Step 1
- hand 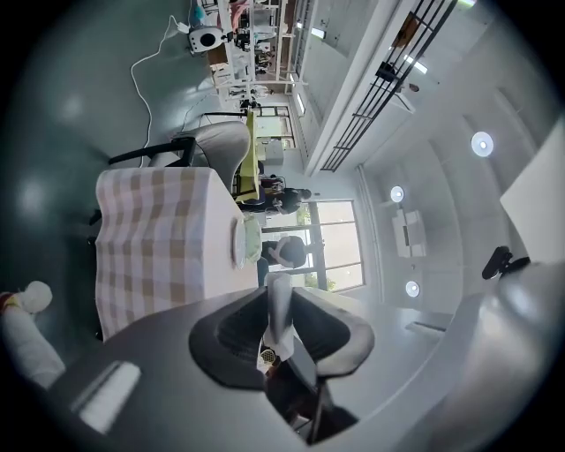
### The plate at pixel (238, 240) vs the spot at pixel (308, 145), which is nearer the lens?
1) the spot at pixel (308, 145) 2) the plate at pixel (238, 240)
2

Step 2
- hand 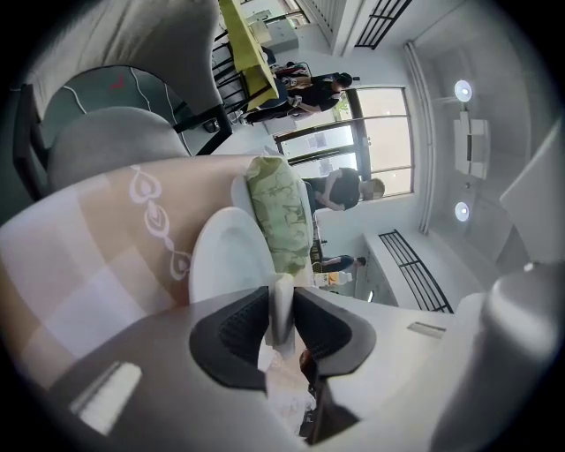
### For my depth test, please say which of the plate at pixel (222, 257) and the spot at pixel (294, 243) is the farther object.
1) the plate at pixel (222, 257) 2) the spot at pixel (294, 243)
2

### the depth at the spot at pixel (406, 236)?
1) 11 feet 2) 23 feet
1

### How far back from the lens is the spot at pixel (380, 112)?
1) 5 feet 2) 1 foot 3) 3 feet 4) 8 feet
4

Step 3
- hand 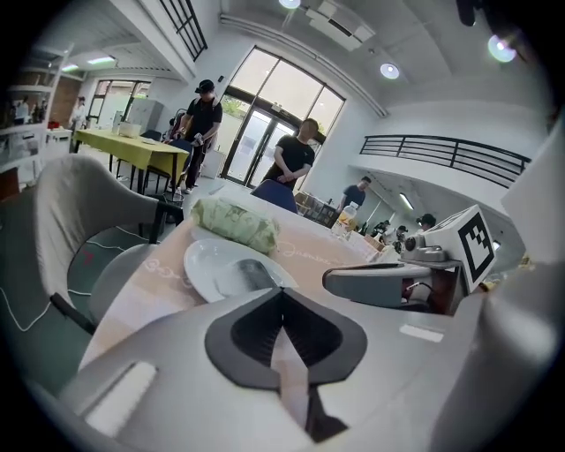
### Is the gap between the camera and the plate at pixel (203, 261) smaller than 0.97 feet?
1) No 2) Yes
2

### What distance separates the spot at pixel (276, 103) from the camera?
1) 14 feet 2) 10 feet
2

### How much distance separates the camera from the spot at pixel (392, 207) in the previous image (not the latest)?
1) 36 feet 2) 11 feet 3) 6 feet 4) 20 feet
2

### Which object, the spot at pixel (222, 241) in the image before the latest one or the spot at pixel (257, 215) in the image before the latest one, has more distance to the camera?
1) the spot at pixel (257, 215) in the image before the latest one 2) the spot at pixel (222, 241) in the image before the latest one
1

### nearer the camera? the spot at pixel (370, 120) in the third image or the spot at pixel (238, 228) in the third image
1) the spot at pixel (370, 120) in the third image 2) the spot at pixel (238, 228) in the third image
2

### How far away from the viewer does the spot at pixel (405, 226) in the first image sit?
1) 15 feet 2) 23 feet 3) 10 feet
3

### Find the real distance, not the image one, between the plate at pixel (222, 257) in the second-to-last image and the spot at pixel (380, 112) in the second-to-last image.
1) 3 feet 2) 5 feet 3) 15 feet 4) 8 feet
3

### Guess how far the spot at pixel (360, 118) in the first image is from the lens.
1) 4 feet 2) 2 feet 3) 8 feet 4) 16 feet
3

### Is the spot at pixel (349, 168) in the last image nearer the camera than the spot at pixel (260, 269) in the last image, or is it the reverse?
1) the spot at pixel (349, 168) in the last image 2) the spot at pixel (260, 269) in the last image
2

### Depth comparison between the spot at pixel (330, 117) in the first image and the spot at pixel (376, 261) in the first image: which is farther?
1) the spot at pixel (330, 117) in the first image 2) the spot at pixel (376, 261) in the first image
2

